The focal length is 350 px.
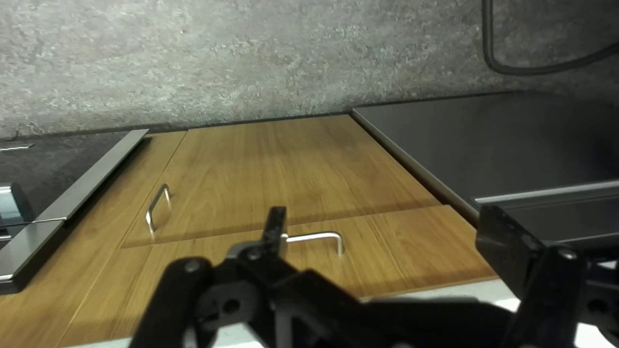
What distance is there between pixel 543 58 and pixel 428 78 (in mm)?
384

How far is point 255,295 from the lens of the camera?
0.113 m

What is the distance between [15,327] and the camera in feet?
1.123

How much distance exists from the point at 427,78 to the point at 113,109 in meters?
0.960

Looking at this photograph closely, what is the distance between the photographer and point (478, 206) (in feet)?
1.541

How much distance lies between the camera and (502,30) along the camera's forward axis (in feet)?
3.598

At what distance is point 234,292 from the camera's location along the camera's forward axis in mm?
113

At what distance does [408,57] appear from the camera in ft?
3.590

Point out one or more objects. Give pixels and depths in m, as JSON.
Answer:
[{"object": "handle", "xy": [314, 236], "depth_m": 0.405}]

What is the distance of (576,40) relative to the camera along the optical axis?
1.137 meters

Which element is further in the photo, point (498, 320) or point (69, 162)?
point (69, 162)

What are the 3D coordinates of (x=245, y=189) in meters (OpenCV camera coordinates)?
(-0.110, 0.025, 0.601)

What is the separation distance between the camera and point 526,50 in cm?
113.0

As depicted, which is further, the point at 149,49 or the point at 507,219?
the point at 149,49

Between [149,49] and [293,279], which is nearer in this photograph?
[293,279]

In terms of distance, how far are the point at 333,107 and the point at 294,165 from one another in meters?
0.489

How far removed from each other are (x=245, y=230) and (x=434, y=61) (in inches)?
35.35

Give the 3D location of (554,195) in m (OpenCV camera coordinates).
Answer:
(0.332, 0.028, 0.484)
